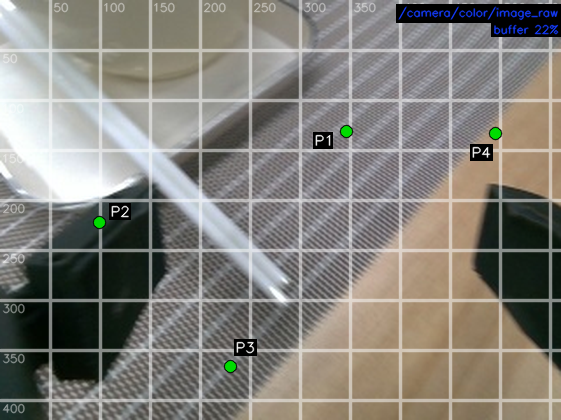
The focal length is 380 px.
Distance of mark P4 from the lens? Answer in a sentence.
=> The estimated depth of mark P4 from the camera is 17.1 cm.
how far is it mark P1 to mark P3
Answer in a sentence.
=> A string stretched from mark P1 to mark P3 would measure 11.0 cm.
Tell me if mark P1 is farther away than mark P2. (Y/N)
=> Y.
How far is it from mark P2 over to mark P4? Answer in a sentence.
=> Mark P4 lies at a distance from mark P2 of about 16.9 cm.
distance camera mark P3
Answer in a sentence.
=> Judging by eye, mark P3 is 12.6 cm from the camera.
